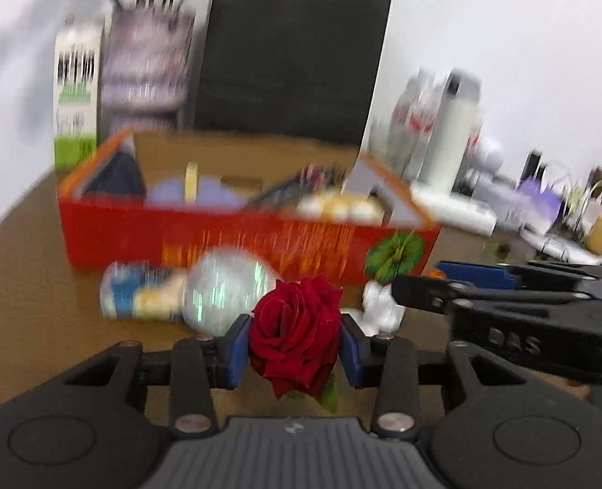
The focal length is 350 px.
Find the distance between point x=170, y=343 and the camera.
~21.8 centimeters
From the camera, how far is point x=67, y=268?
~25.3 centimeters
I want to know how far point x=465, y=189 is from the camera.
~68.2 centimeters
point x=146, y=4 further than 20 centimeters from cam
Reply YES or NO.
YES
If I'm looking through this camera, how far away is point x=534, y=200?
~55.5 centimeters
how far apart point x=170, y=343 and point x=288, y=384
~12.2 centimeters
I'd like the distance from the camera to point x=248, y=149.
~45.3 centimeters
